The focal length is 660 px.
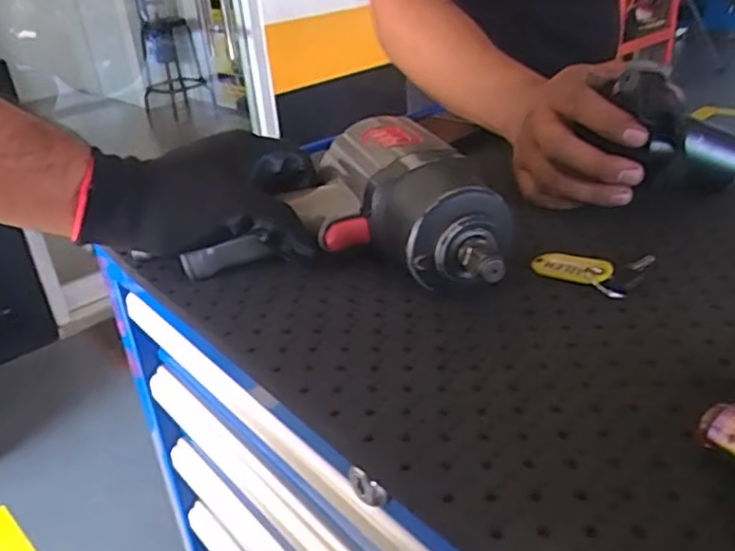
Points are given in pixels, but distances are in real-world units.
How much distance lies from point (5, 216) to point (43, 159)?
0.121 ft

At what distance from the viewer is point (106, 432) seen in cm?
172.6

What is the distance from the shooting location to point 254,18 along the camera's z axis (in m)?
2.325

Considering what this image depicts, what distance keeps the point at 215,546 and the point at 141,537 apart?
0.980 meters

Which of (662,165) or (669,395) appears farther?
(662,165)

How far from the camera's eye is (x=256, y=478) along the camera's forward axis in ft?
1.456

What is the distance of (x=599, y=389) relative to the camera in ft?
0.955

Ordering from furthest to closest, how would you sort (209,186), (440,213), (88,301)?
(88,301) → (209,186) → (440,213)

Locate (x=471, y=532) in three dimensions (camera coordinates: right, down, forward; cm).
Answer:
(3.6, 8.9, 22.9)

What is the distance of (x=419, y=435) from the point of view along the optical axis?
271 mm

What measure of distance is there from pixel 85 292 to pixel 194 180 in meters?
1.966

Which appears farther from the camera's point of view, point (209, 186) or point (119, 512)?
point (119, 512)

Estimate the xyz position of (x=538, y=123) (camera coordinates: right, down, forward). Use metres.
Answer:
(0.120, -0.106, 0.459)

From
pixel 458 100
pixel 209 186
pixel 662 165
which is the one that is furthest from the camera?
pixel 458 100

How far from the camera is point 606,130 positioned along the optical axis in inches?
16.68

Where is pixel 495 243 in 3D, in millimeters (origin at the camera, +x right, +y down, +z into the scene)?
(67, -17, 343)

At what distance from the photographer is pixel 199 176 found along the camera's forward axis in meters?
0.390

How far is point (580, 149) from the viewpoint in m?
0.427

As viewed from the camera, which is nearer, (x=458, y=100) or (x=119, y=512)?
(x=458, y=100)

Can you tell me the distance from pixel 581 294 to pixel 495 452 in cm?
13.8

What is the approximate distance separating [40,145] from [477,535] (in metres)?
0.283

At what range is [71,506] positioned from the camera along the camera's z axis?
1.545 m

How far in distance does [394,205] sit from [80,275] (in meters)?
1.980
